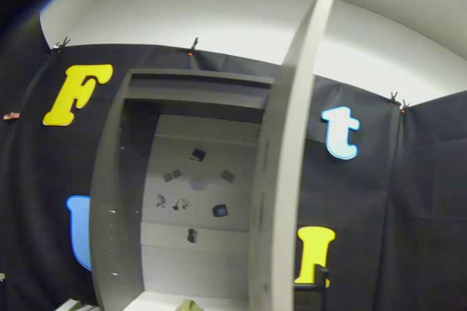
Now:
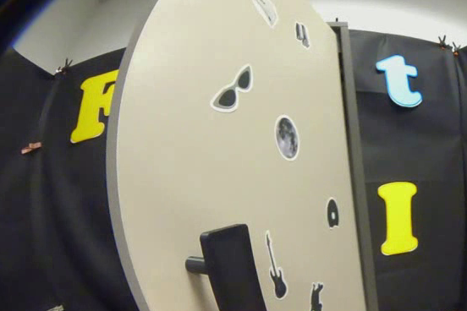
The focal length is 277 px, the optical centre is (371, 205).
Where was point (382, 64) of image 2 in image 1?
[328, 114]
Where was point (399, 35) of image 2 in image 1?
[353, 86]
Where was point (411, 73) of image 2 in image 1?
[353, 126]
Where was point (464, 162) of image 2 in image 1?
[386, 216]
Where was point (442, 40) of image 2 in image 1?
[393, 97]
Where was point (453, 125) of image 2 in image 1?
[382, 181]
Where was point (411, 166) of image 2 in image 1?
[333, 214]
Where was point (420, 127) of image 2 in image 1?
[349, 178]
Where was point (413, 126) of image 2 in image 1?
[343, 177]
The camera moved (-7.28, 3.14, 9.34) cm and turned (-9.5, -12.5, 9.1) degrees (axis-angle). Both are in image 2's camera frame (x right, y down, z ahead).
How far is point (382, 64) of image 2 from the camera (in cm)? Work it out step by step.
Same point in image 1: (328, 114)
Lens distortion: too large to triangulate
Estimated depth ≈ 101.6 cm
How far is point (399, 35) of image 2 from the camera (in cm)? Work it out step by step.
Same point in image 1: (353, 86)
Lens distortion: too large to triangulate
Estimated depth ≈ 107.6 cm
